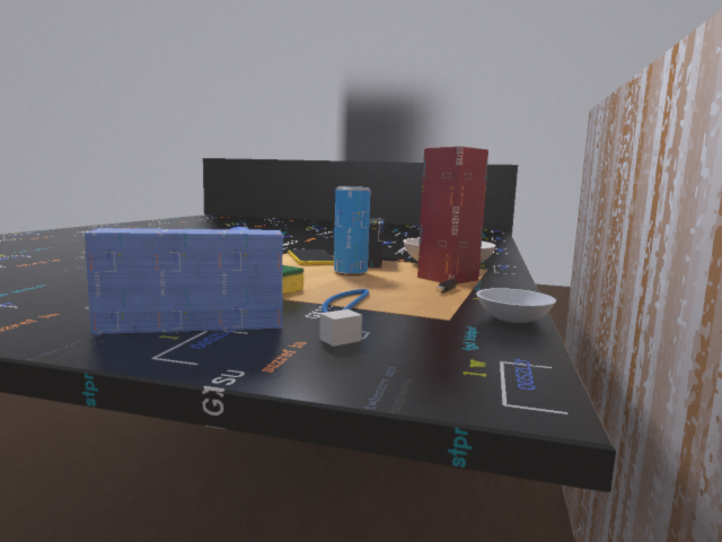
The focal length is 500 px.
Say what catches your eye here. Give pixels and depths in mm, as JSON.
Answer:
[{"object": "box", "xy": [184, 280], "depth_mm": 449}, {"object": "phone", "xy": [311, 256], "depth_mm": 883}, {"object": "block", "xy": [341, 326], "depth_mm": 433}, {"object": "can", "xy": [351, 230], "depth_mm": 740}]

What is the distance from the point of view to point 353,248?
0.745 metres

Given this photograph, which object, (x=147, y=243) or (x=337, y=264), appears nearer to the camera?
(x=147, y=243)

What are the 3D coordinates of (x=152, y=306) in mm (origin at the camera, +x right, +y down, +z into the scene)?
(-188, 32, 447)

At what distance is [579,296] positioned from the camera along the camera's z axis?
152.6 centimetres

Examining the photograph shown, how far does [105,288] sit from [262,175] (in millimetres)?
1500

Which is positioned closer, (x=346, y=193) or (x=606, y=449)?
(x=606, y=449)

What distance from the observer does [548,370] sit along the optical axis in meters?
0.390

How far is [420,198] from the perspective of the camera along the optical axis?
5.731 feet

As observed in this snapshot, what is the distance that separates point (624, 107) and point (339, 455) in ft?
4.443

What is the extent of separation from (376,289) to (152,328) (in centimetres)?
30.2

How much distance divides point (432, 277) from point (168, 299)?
40.3 centimetres

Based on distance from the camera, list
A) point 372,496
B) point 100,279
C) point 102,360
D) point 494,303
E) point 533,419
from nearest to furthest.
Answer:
1. point 533,419
2. point 102,360
3. point 100,279
4. point 494,303
5. point 372,496

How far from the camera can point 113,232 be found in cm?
43.5

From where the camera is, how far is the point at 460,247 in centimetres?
71.2

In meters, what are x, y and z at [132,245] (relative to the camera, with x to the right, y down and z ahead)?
(-0.200, -0.022, 0.434)

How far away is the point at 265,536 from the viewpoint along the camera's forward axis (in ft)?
4.310

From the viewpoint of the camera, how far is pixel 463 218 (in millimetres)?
706
